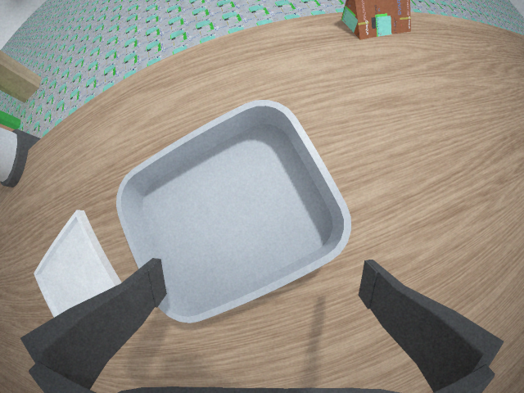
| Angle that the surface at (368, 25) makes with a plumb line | 32° |
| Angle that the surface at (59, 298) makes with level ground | 0° |
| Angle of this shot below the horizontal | 82° |
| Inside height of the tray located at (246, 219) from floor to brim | 1.2 inches |
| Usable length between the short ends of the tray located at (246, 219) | 5.2 inches |
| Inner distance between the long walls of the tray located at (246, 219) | 4.2 inches |
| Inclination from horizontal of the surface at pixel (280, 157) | 0° |
